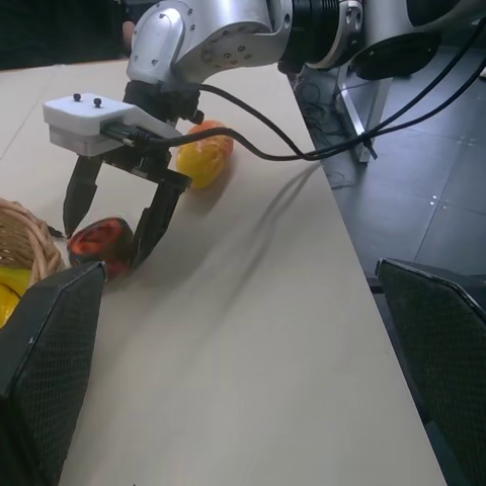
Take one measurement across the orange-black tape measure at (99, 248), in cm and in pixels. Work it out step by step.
True span ≈ 5.2 cm
Edges: (67, 248), (132, 248)
Span in the image = 132 − 67 = 65 px
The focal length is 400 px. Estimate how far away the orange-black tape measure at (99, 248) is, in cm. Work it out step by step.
Distance from the camera = focal length × true span / span in the image = 400 × 5.2 / 65 = 32.0 cm
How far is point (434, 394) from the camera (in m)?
0.077
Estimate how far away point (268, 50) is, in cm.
29.1
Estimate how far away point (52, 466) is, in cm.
6.5
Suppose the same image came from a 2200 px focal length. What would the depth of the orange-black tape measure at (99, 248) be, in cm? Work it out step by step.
Distance from the camera = focal length × true span / span in the image = 2200 × 5.2 / 65 = 176.0 cm
